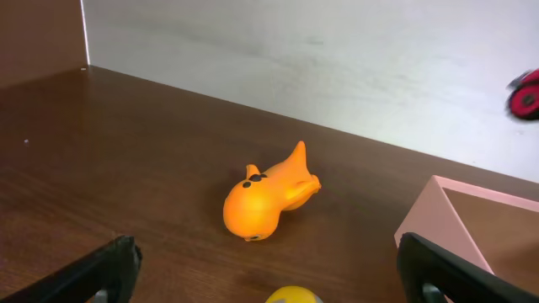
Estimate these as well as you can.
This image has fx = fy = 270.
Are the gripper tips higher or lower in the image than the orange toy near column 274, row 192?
Lower

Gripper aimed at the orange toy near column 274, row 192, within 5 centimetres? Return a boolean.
False

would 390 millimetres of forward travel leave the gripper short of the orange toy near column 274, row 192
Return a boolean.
False

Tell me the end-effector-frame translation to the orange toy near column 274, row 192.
0.4 centimetres right, then 9.8 centimetres down, then 17.8 centimetres forward

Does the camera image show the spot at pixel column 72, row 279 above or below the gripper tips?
Below

